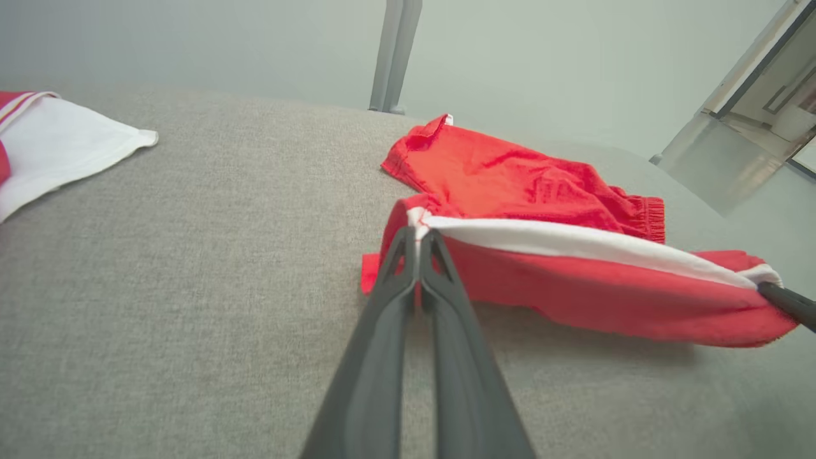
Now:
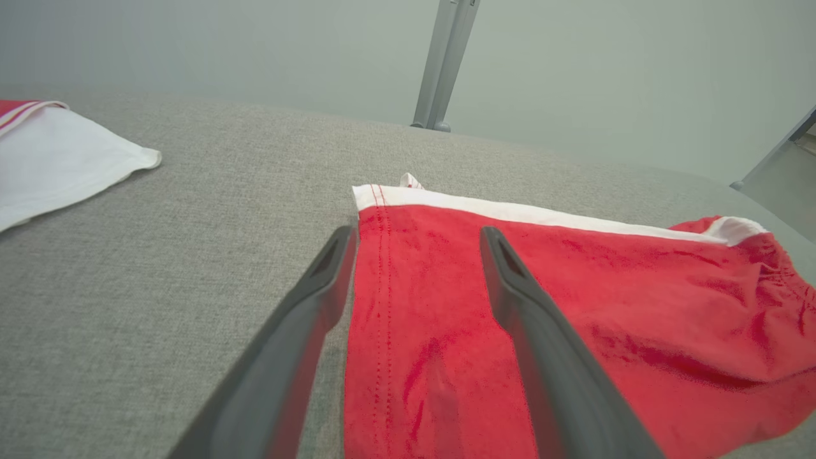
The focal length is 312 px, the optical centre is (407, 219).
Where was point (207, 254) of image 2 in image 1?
[212, 207]
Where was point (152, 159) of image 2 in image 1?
[150, 138]
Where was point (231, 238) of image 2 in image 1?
[228, 195]
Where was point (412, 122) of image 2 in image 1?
[368, 107]
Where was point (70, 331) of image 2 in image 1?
[118, 260]
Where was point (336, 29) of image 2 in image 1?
[292, 20]
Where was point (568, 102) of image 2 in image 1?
[507, 86]
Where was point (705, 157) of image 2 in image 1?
[626, 133]
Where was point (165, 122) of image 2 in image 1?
[150, 108]
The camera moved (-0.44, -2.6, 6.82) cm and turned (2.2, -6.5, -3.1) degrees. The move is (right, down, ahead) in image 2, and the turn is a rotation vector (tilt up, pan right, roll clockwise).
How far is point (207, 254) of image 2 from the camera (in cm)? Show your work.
Same point in image 1: (212, 207)
Lens distortion: small
Without the rotation = (212, 207) rotated by (-2.2, 6.5, 3.1) degrees = (259, 210)
Parallax in x = 259 - 207 = 52 px
Pixels from centre = 259 - 407 = -148 px
Depth = (focal length * move right - pixels from centre * move ahead) / parallax = (312 * (-0.44) - (-148) * 6.82) / 52 = (-137.28 - (-1009.36)) / 52 = 872.08 / 52 = 16.8 cm
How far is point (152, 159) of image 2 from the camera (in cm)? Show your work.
Same point in image 1: (150, 138)
Lens distortion: small
Without the rotation = (150, 138) rotated by (-2.2, 6.5, 3.1) degrees = (210, 145)
Parallax in x = 210 - 152 = 58 px
Pixels from centre = 210 - 407 = -197 px
Depth = (focal length * move right - pixels from centre * move ahead) / parallax = (312 * (-0.44) - (-197) * 6.82) / 58 = (-137.28 - (-1343.54)) / 58 = 1206.26 / 58 = 20.8 cm
